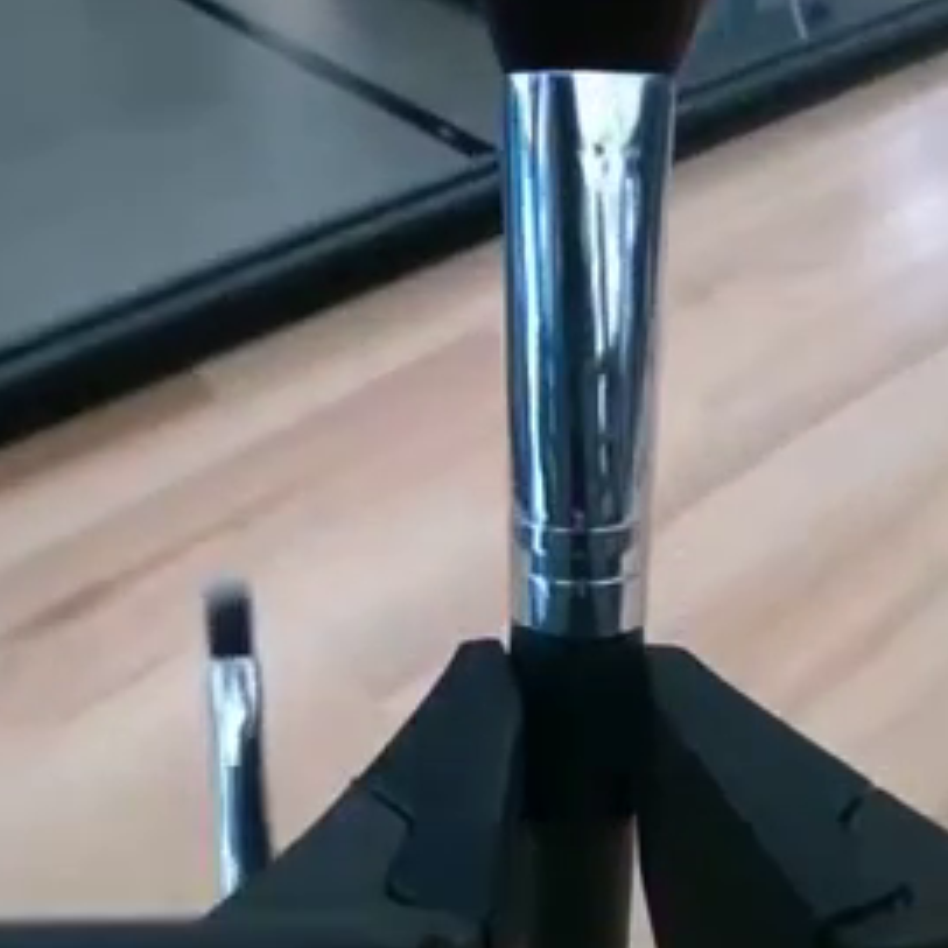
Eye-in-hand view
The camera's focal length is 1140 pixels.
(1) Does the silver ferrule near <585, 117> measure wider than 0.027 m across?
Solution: no
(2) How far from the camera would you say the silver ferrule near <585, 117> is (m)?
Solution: 0.081 m
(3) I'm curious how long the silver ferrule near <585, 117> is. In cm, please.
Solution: 4.3 cm
